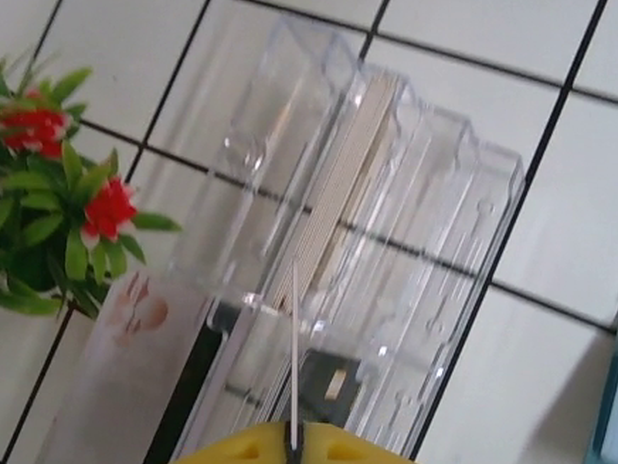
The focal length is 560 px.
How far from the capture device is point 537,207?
0.868ft

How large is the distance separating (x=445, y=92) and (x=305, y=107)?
0.072 meters

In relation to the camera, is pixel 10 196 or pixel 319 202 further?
pixel 10 196

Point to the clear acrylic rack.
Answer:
(403,216)

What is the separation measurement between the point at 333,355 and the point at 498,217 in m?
0.109

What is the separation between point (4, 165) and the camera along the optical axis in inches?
8.38

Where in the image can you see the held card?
(295, 380)

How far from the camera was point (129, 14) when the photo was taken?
0.337 m

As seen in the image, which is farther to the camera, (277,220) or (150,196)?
(150,196)

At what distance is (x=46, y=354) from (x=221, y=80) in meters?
0.184

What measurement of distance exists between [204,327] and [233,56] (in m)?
0.176

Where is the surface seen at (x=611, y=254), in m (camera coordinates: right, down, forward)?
(0.135, 0.010, 0.254)

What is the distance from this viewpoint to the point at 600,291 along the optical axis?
25.2cm

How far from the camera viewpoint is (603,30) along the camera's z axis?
10.70 inches

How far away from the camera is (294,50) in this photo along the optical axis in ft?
1.009

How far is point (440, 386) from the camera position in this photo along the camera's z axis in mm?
261

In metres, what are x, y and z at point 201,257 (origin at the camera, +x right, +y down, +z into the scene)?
(-0.058, 0.014, 0.299)

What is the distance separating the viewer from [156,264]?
304 mm

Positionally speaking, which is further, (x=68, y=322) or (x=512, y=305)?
(x=68, y=322)
